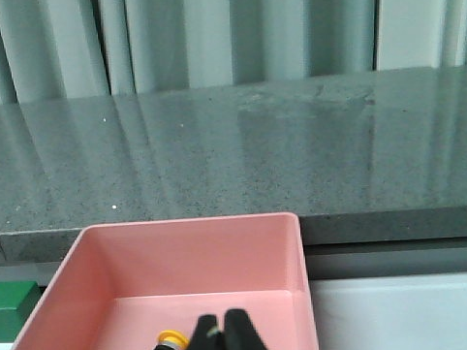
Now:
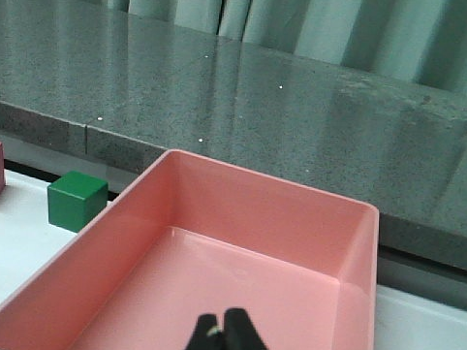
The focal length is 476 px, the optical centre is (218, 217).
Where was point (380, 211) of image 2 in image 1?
[298, 215]
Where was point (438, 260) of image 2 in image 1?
[368, 240]
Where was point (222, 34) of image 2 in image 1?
[115, 92]
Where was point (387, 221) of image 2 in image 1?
[309, 222]
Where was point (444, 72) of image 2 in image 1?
[328, 58]
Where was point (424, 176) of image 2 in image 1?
[333, 165]
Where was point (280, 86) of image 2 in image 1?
[182, 125]
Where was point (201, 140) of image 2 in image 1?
[114, 206]
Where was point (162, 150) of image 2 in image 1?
[77, 231]
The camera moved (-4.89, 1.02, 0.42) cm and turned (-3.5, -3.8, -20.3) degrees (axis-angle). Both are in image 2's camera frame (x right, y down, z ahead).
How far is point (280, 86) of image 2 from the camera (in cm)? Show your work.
Same point in image 1: (182, 125)
Lens distortion: small
Corrected for the turn = (182, 125) rotated by (3.5, 3.8, 20.3) degrees = (252, 94)
Parallax in x = 252 - 280 = -28 px
Pixels from centre = 252 - 218 = 34 px
Depth = (focal length * move right - pixels from centre * move ahead) / parallax = (476 * (-4.89) - 34 * 0.42) / (-28) = (-2327.64 - 14.28) / (-28) = -2341.92 / (-28) = 83.6 cm
